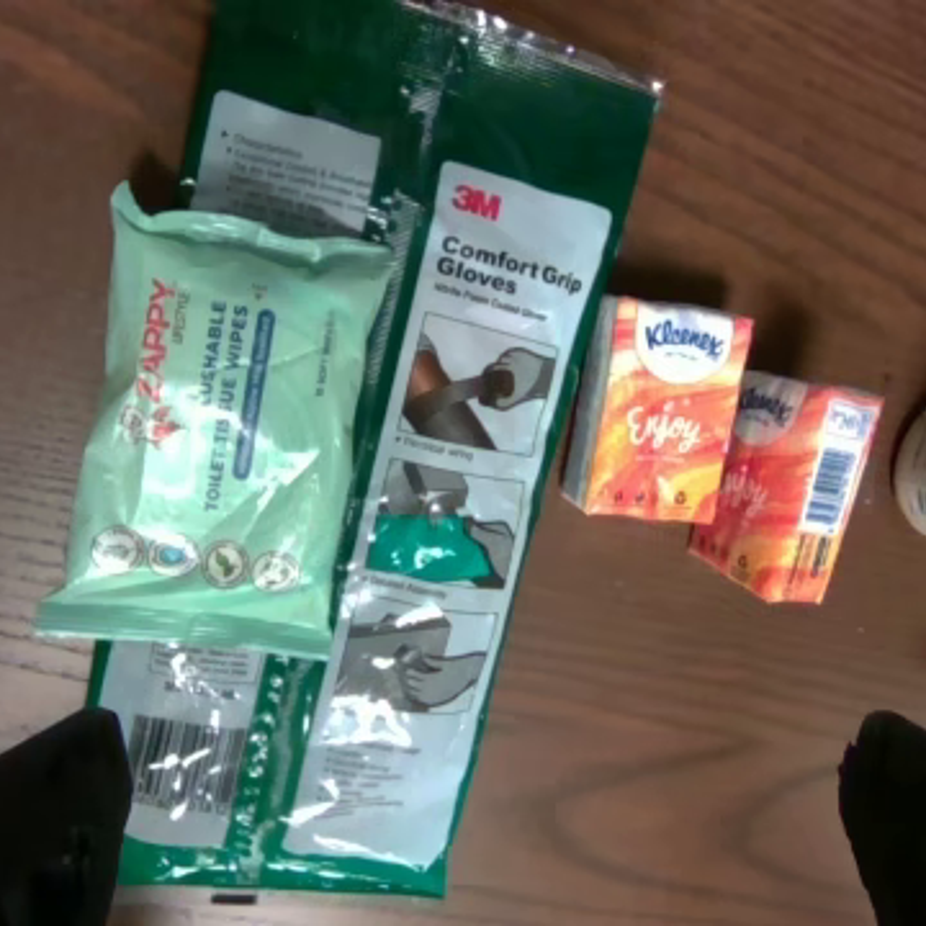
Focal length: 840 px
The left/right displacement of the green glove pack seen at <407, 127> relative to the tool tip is 2.2cm left.
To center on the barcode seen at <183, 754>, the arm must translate left.
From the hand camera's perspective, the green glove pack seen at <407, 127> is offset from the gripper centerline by 5.3cm up.
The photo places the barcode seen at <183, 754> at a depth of 27.4cm.
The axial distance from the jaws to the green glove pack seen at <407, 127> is 20.2cm.
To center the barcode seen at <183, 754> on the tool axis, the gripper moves 9.8cm left and 13.4cm down.
